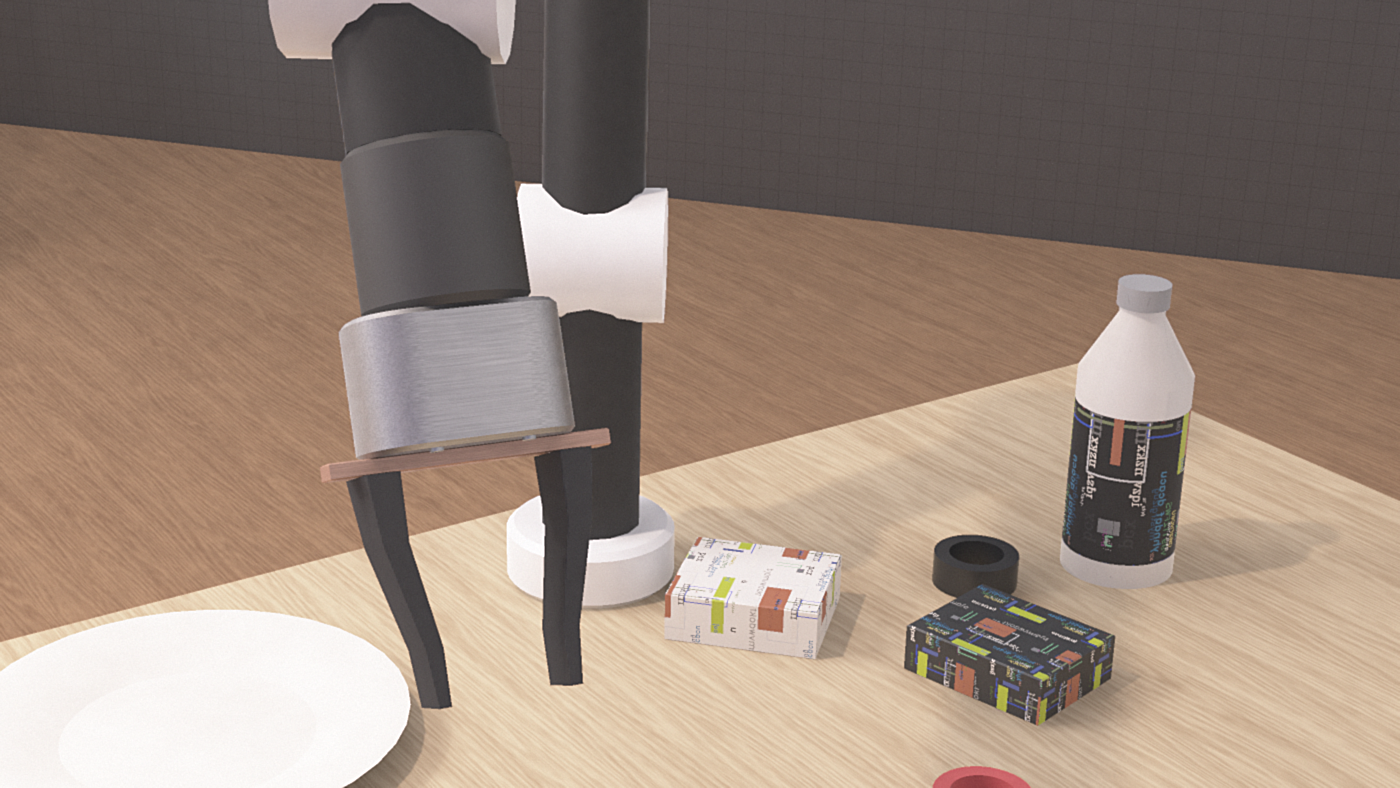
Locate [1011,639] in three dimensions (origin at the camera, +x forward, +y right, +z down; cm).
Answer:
(116.1, 16.5, 13.0)

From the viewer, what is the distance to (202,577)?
2686mm

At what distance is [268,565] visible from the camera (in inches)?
107.11

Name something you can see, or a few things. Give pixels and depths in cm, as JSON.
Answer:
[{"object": "box", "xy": [1009, 653], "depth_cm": 114.7}, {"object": "bottle", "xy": [1128, 445], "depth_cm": 124.8}]

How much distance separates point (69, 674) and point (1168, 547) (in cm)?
62.0

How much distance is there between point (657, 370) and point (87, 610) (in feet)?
3.475

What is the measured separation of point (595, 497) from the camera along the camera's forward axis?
1234 mm

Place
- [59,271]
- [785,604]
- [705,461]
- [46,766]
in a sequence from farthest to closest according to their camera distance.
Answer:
1. [59,271]
2. [705,461]
3. [785,604]
4. [46,766]

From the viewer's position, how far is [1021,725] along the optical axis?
3.714 feet

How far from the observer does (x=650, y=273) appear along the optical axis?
117.5 centimetres

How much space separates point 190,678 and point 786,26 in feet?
9.966

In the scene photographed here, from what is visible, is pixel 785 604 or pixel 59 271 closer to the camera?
pixel 785 604

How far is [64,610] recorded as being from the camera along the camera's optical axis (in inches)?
102.25

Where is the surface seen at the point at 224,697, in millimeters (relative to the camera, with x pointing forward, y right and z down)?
(1131, -245, 156)

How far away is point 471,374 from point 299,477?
2.259 m

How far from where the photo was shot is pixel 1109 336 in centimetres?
125.1

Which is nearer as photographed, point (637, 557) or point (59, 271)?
point (637, 557)

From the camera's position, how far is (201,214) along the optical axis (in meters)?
4.060
